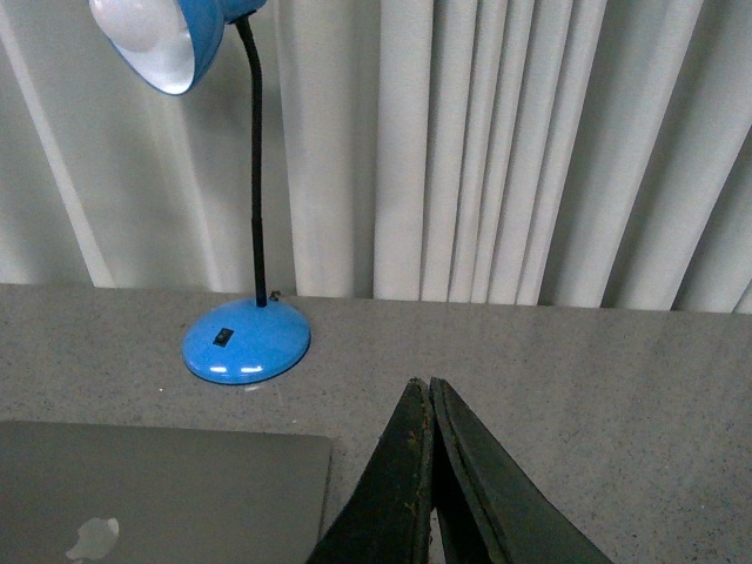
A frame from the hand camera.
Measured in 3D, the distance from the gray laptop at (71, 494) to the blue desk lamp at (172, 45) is 35 centimeters.
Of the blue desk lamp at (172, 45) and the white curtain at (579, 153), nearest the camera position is the blue desk lamp.
